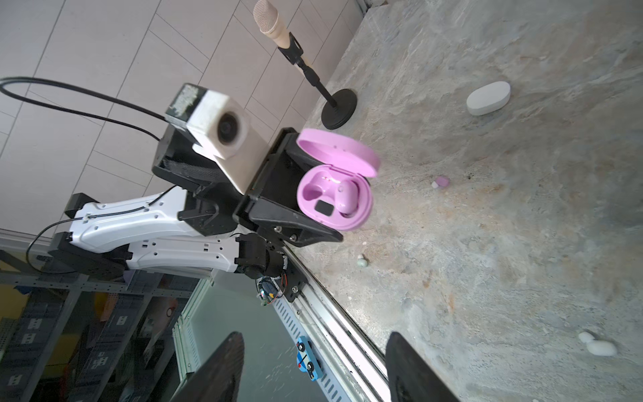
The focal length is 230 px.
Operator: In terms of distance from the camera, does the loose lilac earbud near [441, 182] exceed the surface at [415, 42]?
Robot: No
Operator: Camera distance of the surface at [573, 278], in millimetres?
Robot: 280mm
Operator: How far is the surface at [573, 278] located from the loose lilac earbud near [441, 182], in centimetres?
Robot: 20.0cm
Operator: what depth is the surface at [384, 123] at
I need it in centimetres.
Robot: 54.1cm
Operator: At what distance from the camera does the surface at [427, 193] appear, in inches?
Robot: 16.8in
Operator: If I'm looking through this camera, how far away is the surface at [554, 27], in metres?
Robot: 0.373m
